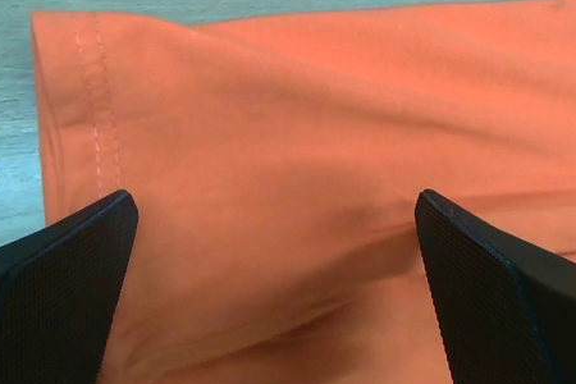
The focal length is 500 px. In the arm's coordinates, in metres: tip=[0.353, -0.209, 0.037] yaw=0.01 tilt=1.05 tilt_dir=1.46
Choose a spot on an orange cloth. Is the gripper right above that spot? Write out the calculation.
Orange cloth: at (274, 144)
Going straight down, the gripper lands at: (265, 205)
Offset right in the image ≈ 0.003 m
Offset up in the image ≈ 0.021 m
Image right, in the arm's axes = (cos(yaw), sin(yaw)) = (cos(0.01), sin(0.01)) = (1.000, 0.010)
Image up, in the arm's axes = (-sin(yaw), cos(yaw)) = (-0.010, 1.000)
Move = offset right * image right + offset up * image up = 0.003 * (1.000, 0.010) + 0.021 * (-0.010, 1.000) = (0.003, 0.021) m
New position = tip + move = (0.353, -0.209) + (0.003, 0.021) = (0.356, -0.188) m
Length of the move = sqrt(0.003^2 + 0.021^2) = 0.021 m
Lined up (within 0.02 m)? 0.021 >= 0.02, so no
